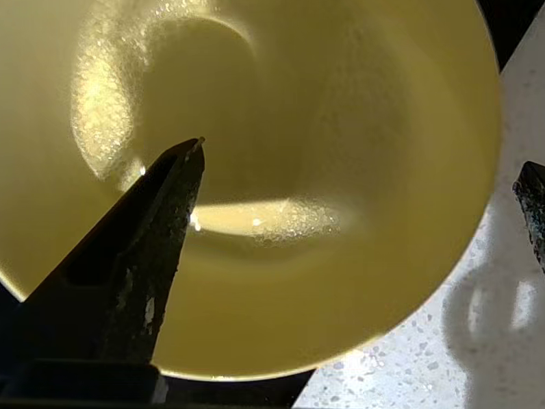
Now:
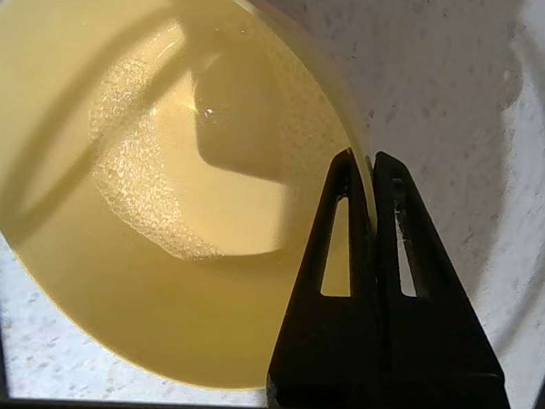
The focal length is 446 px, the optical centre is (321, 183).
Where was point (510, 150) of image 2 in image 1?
out of view
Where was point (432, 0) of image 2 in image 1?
out of view
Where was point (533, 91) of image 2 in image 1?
out of view
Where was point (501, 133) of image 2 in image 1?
out of view
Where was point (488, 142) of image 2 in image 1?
out of view
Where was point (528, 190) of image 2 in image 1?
out of view
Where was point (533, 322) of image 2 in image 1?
out of view
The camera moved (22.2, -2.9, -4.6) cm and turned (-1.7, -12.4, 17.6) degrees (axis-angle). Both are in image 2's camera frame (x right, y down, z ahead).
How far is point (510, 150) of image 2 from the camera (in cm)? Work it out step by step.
Same point in image 1: out of view, so can't triangulate
Depth by eye: about 20.8 cm
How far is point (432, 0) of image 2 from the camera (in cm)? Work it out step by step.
Same point in image 1: out of view, so can't triangulate
Depth by eye: about 18.6 cm
